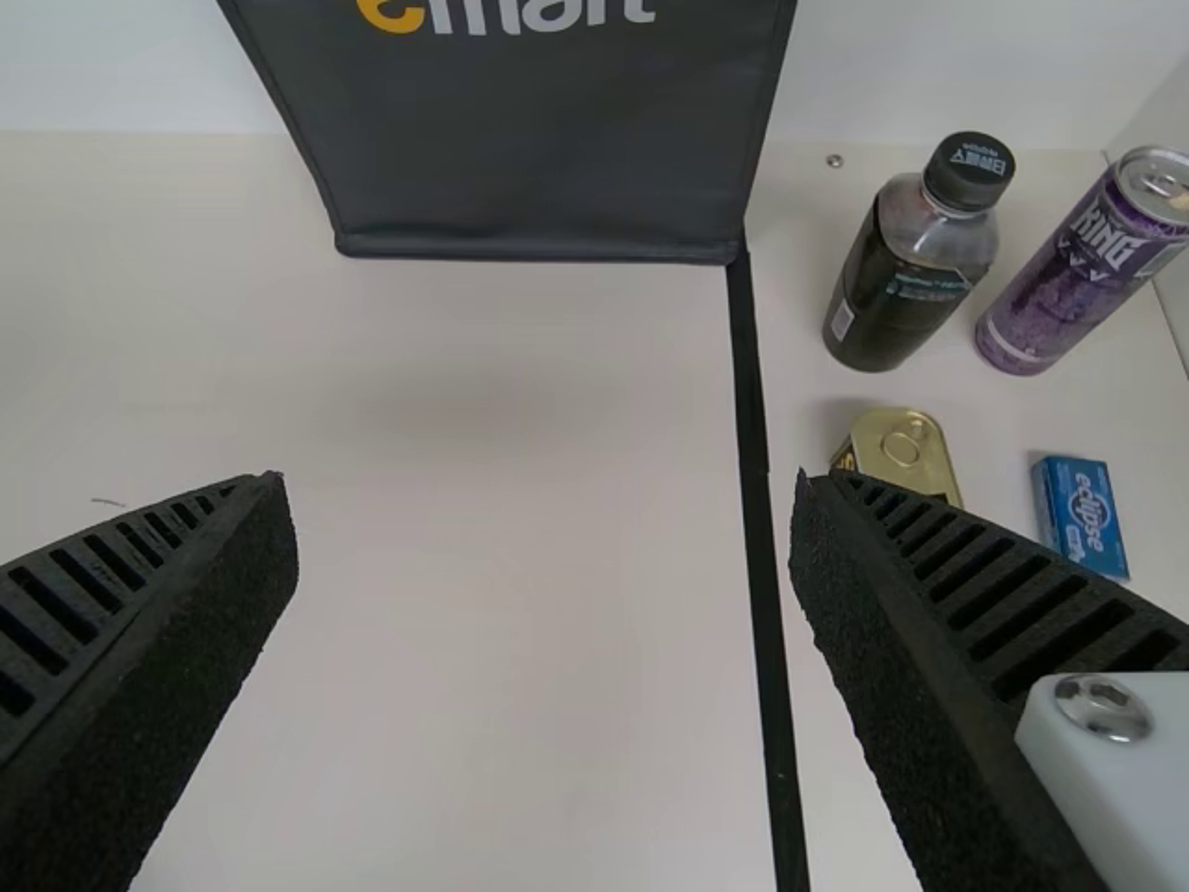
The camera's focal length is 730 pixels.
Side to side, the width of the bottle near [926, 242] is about 7.1cm.
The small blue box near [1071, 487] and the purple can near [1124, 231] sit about 15.8cm from each other.
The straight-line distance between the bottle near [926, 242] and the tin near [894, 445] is 11.6cm.
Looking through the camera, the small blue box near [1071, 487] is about 45.1cm away.
